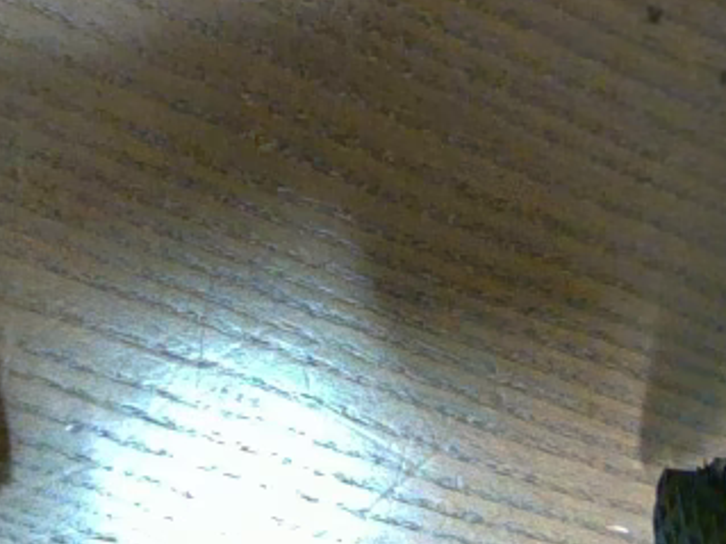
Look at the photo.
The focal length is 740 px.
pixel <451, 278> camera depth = 97 millimeters
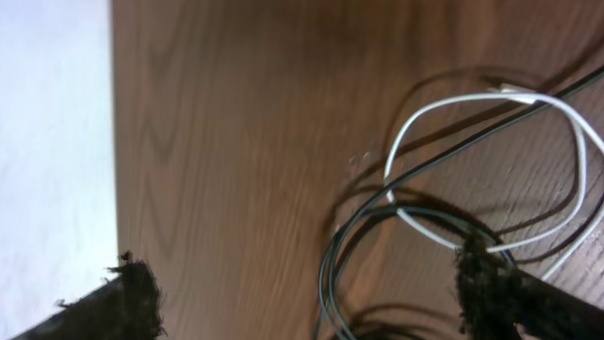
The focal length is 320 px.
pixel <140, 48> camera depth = 317 millimeters
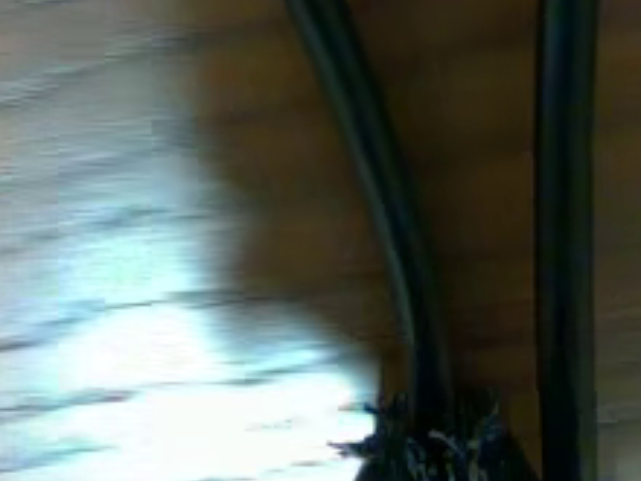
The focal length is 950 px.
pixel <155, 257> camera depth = 91 millimeters
